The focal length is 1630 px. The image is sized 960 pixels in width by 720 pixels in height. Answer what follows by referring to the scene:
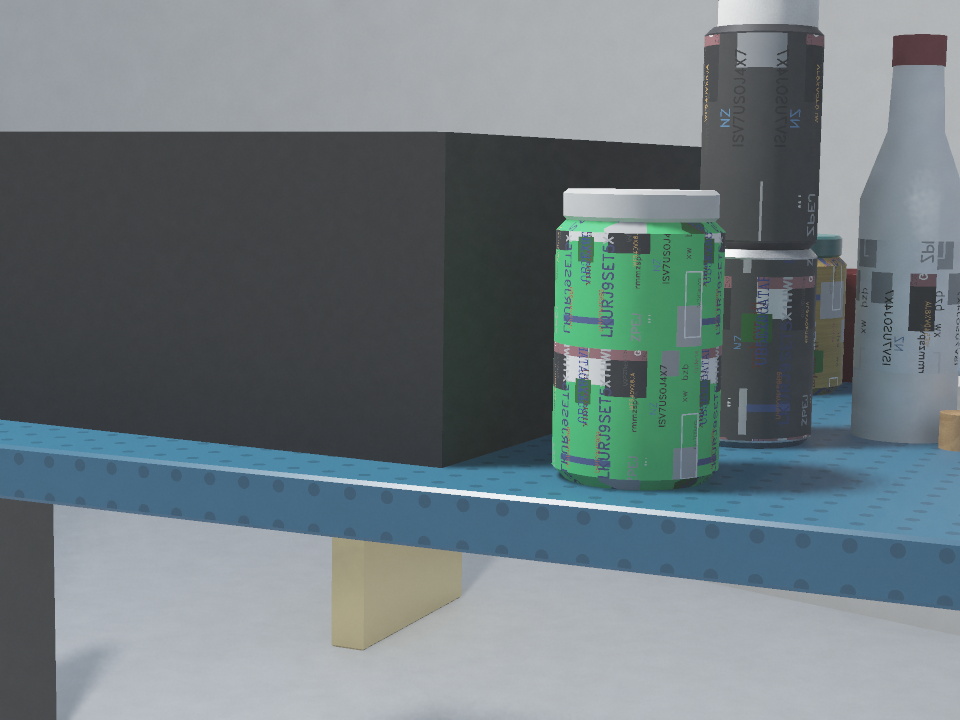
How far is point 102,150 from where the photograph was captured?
91.6 cm

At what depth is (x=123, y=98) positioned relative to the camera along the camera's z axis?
514.1cm

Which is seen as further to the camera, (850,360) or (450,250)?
(850,360)

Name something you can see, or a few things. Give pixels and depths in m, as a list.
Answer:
- jar (638,338): 0.767 m

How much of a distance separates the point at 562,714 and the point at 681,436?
2147 mm

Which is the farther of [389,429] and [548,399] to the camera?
[548,399]

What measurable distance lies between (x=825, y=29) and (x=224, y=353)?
2813 millimetres

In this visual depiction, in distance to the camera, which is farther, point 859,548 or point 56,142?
point 56,142

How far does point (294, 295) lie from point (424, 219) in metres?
0.09

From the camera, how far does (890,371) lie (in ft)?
3.05

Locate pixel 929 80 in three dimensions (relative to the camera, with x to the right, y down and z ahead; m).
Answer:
(0.254, -0.158, 0.923)

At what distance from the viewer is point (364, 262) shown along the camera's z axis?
84.2 cm

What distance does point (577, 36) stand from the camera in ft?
12.85

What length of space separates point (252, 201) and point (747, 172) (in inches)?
10.56

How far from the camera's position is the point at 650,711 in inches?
112.79

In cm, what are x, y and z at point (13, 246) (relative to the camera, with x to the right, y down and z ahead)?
(-27.3, -6.6, 95.3)

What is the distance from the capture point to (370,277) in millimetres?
841

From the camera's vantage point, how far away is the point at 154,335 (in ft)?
2.99
